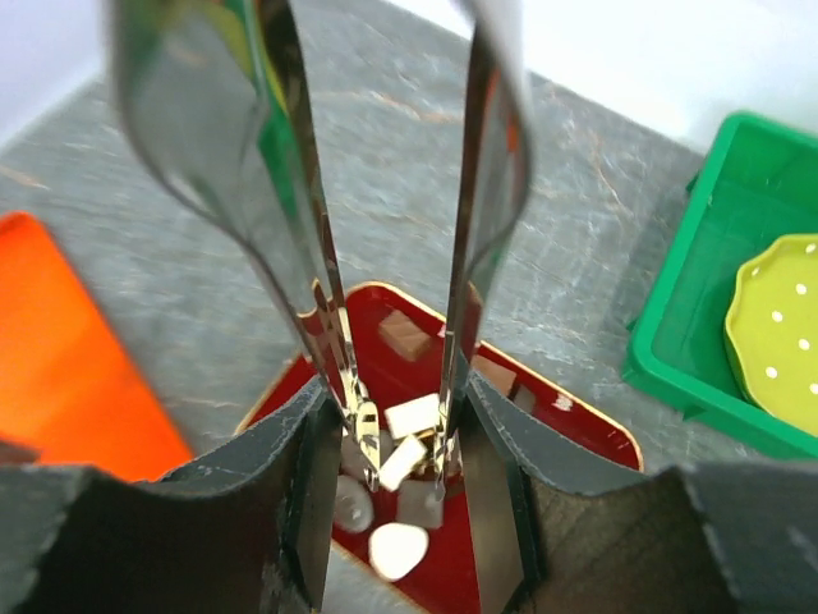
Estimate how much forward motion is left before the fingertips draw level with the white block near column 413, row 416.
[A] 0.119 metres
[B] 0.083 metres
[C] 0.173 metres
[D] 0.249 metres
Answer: [B]
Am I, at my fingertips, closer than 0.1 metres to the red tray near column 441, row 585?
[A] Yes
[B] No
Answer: [B]
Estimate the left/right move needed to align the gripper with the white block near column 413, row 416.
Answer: Right by 0.007 metres.
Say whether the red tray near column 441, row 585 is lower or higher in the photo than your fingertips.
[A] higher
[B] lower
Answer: [B]
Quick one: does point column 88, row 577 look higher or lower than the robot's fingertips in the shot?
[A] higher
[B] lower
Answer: [B]
